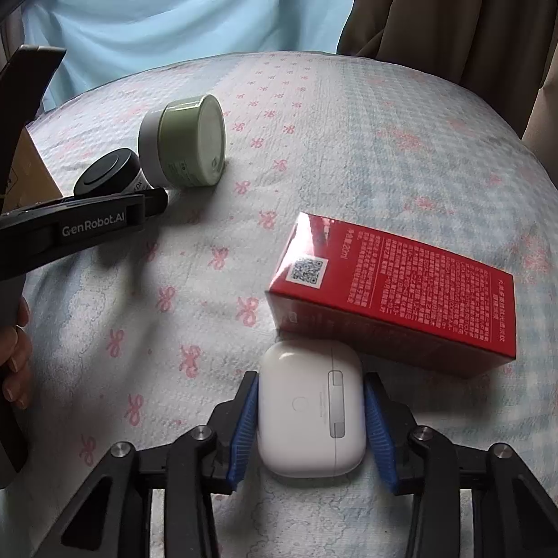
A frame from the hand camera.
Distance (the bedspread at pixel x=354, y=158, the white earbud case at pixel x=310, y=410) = 19.1 cm.
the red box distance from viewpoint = 10.2 cm.
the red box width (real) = 5.3 cm.
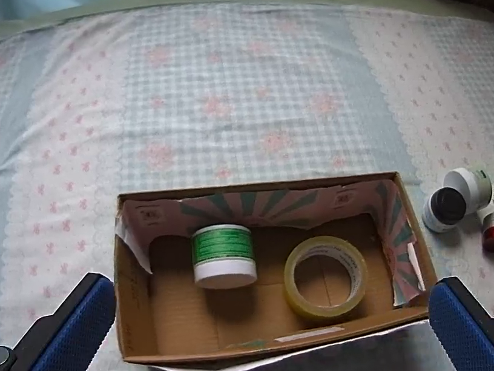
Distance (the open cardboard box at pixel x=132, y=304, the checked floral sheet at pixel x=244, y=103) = 34.3 cm.
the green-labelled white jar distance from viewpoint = 37.7 cm.
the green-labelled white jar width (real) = 6.5 cm.
